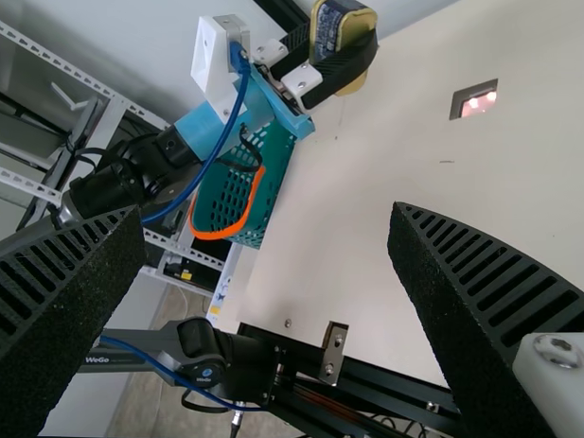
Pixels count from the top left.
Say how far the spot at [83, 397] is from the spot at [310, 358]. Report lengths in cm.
268.1
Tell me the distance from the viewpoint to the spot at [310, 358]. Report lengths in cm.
55.0
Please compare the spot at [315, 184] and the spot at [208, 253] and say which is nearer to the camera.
spot at [315, 184]
